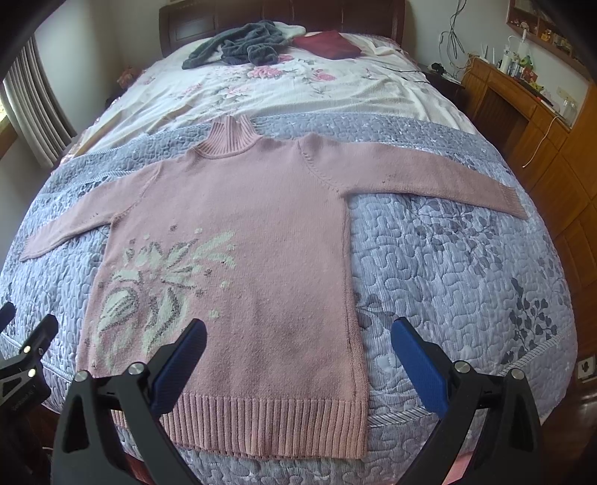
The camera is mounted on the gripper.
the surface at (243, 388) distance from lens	22.8 cm
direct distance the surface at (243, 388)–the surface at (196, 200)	32.5 cm
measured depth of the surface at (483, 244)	30.5 cm
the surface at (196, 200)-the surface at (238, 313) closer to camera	the surface at (238, 313)
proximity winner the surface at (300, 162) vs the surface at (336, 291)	the surface at (336, 291)
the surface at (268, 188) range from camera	38.9 cm
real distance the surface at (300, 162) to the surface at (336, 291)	26.6 cm
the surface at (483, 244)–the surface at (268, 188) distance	39.7 cm
